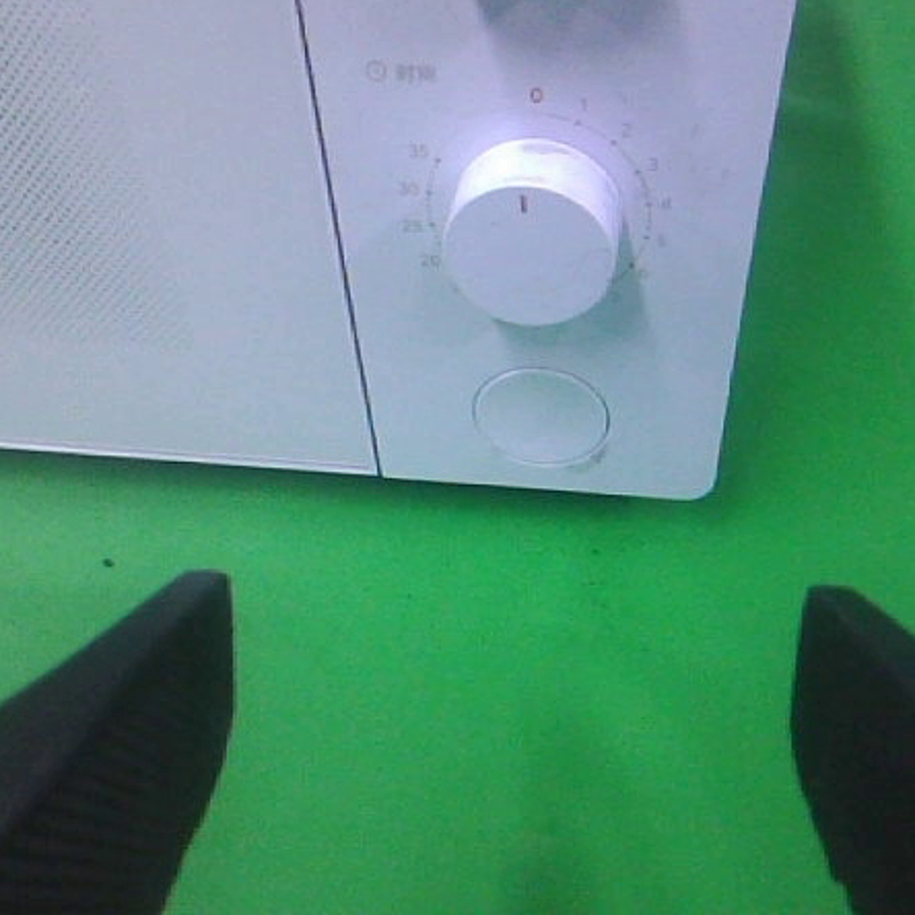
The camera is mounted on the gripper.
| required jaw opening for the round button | 3.5 cm. |
